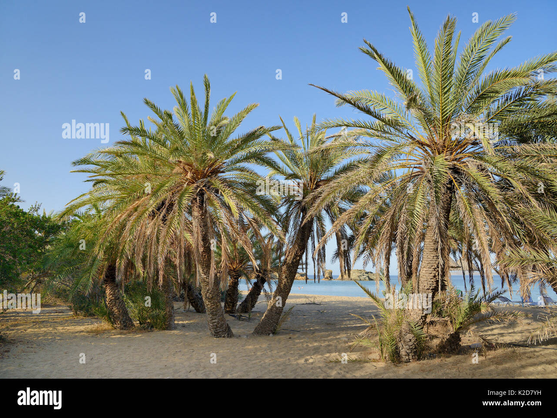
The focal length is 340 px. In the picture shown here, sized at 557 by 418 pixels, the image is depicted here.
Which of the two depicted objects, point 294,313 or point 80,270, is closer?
point 80,270

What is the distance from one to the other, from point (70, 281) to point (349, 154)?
15506 mm

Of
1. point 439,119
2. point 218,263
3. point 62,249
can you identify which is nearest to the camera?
point 439,119

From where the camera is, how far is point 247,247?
34.9 feet

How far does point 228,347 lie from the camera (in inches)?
442

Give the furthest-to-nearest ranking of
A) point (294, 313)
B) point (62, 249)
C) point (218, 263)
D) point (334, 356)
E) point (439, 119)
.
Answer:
point (294, 313) → point (218, 263) → point (62, 249) → point (334, 356) → point (439, 119)

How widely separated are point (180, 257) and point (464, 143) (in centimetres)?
887

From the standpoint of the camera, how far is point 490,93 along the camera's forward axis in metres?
8.20

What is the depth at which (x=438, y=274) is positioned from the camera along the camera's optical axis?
29.9ft

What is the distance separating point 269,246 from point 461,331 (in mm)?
6891

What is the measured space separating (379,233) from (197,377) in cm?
666

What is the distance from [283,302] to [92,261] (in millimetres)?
7456

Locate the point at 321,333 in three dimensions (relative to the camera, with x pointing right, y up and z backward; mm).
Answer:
(1771, -5072, -13965)

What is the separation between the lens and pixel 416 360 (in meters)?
8.87

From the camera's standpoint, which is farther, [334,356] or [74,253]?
[74,253]

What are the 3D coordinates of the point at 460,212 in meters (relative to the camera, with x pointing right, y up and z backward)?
(4.63, -0.09, -8.69)

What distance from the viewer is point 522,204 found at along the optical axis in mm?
8266

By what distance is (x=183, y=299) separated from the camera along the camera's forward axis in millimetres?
23986

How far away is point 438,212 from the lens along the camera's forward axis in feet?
28.0

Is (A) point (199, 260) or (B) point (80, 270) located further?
(B) point (80, 270)

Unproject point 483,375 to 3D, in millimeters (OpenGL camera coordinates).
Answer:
(4570, -3700, -7610)

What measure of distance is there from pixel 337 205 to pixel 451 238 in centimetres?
562

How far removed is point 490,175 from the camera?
27.3 feet
